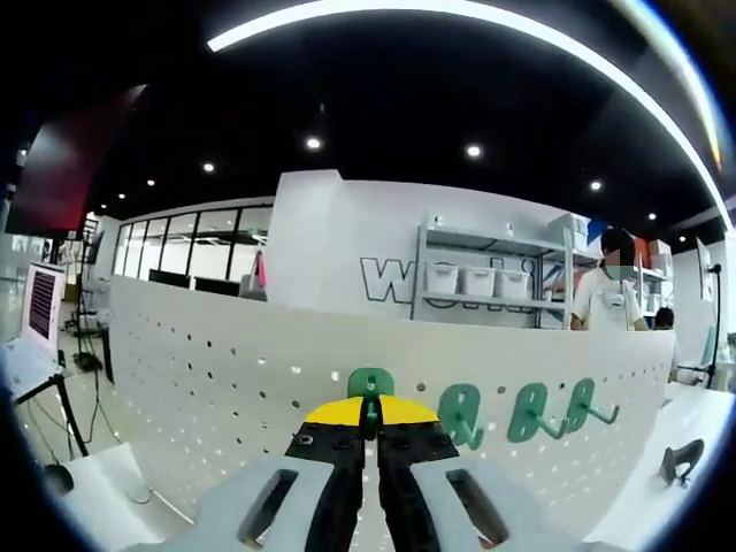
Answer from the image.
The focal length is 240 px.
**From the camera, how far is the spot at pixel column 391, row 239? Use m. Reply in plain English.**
Approximately 2.56 meters.

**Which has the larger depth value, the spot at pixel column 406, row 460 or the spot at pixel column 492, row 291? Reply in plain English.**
Farther: the spot at pixel column 492, row 291

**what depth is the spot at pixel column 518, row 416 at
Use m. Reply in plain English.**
Roughly 0.12 meters from the viewpoint.

